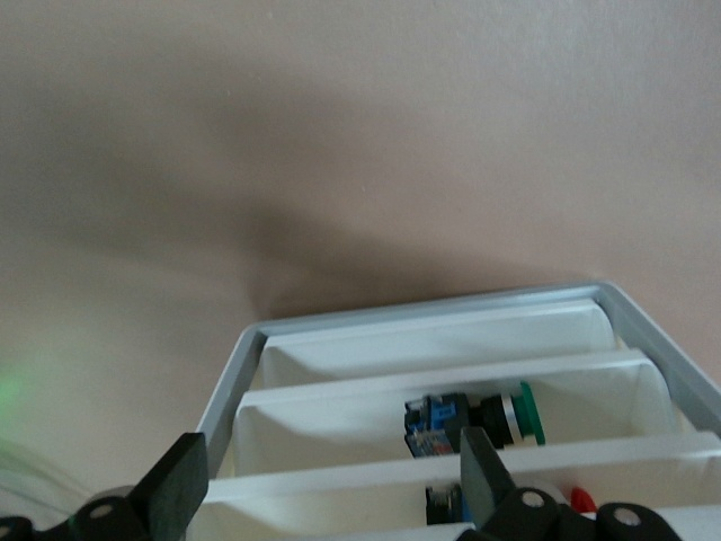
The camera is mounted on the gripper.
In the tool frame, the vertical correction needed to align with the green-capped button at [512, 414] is 0.9 inches down.
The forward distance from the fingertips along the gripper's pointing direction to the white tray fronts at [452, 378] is 4.1 inches.
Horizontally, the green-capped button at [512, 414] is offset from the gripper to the right.
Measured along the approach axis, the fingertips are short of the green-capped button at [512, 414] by 3.2 inches.
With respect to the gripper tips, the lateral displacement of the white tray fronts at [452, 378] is 2.5 inches to the right.
